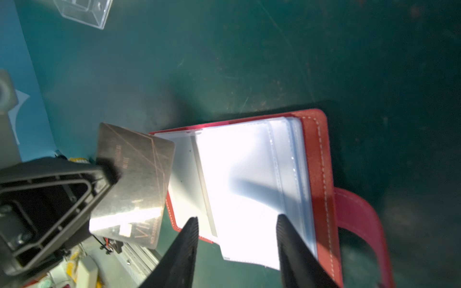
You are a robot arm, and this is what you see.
The strap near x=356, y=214, left of the hand or right of it? -> Right.
To have my jaws aim straight at the strap, which way in my camera view: up or down? -> Up.
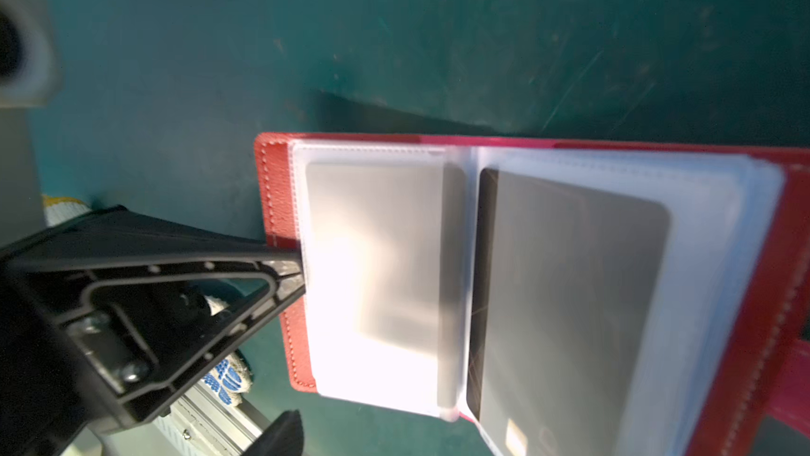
The red card holder near x=791, y=270, left of the hand or right of it? -> Right.
To have my jaws aim straight at the red card holder near x=791, y=270, which way in my camera view: up or down? -> Up.
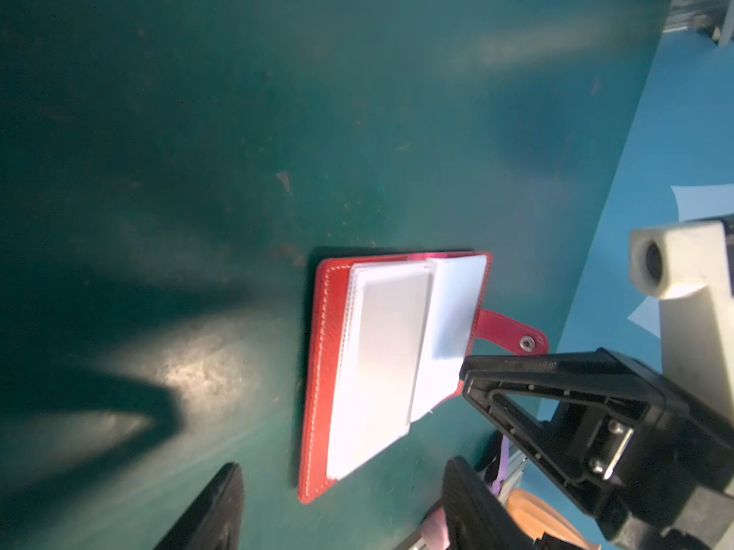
The wallet, left of the hand or right of it? -> Right.
